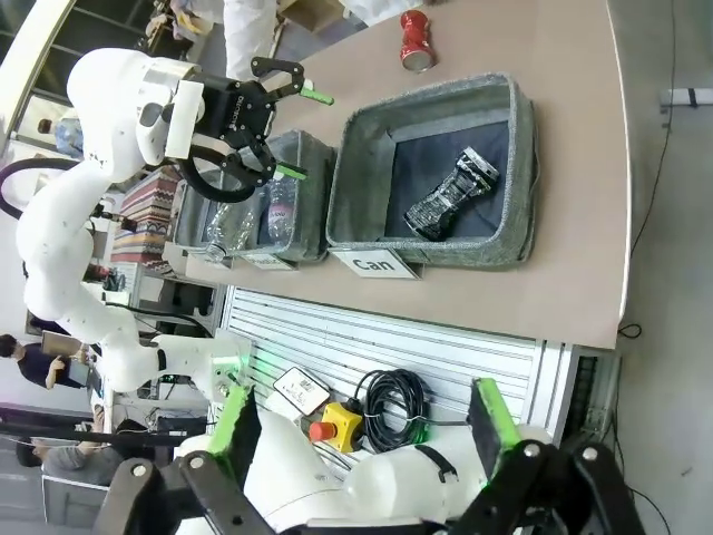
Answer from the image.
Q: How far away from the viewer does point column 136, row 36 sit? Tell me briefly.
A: In this image, the depth of point column 136, row 36 is roughly 464.6cm.
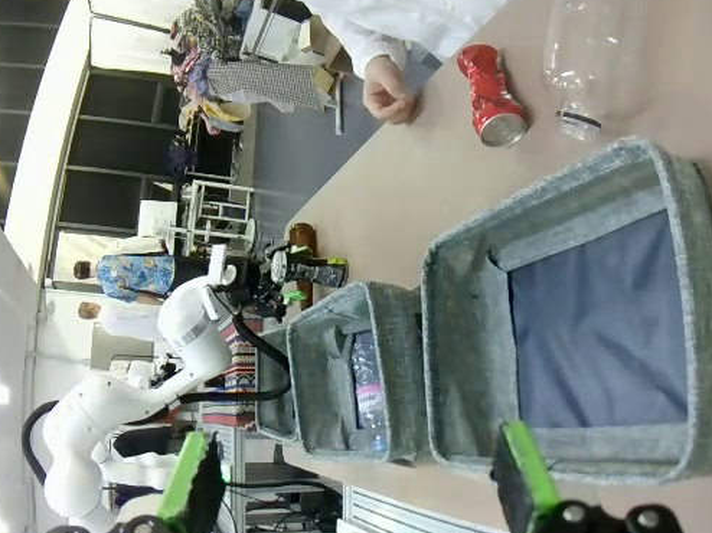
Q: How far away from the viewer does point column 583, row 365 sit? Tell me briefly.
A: In this image, the depth of point column 583, row 365 is roughly 42.2cm.
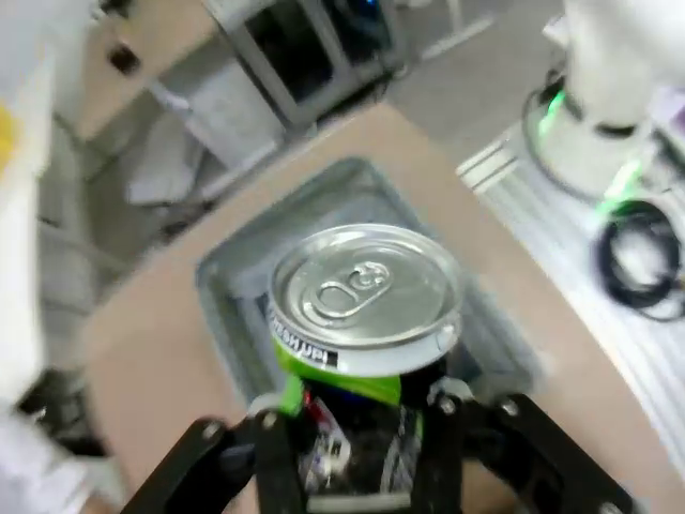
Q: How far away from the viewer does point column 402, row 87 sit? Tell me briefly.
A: In this image, the depth of point column 402, row 87 is roughly 153.3cm.
